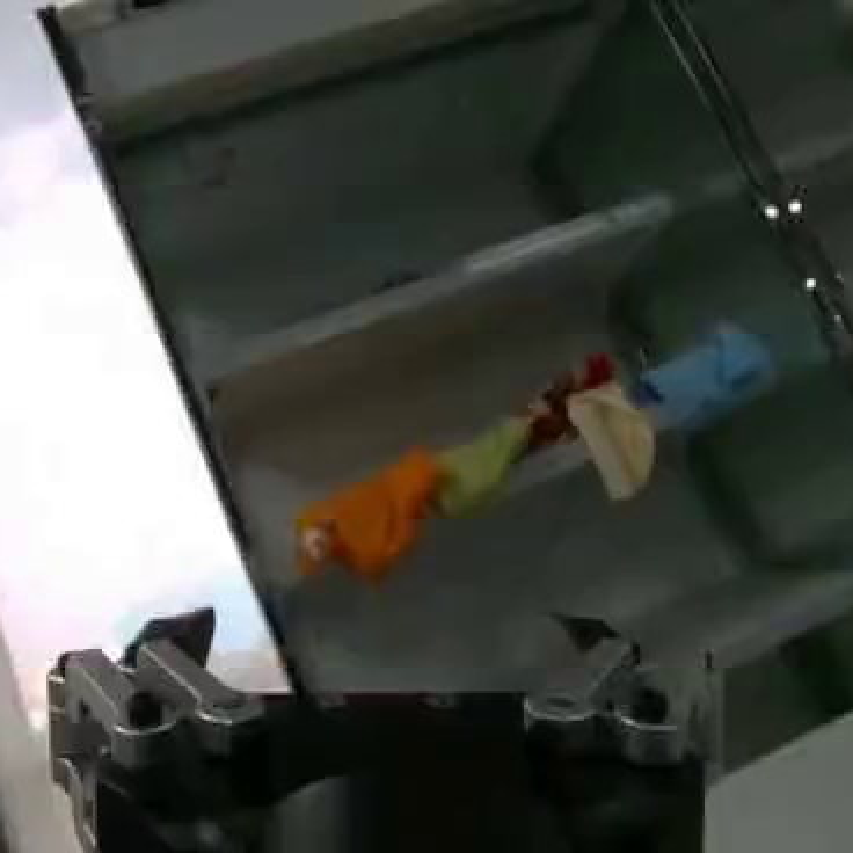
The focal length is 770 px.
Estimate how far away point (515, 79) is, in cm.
145.5
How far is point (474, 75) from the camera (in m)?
1.430
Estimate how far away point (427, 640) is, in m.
1.449
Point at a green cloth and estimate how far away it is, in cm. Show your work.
Location: (476, 462)
Endpoints: (440, 489), (525, 445)
Apparent size = sqrt((525 - 440)^2 + (489 - 445)^2) = 96 px
Real size: about 14.0 cm
Distance = focal length * real size / apparent size = 770 * 14.0 / 96 = 112.3 cm
